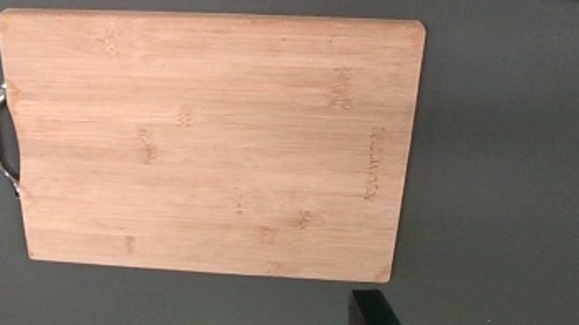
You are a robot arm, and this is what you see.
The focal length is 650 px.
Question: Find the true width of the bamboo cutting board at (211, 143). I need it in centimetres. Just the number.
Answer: 32.8

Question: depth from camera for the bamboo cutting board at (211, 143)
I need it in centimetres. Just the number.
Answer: 53.1

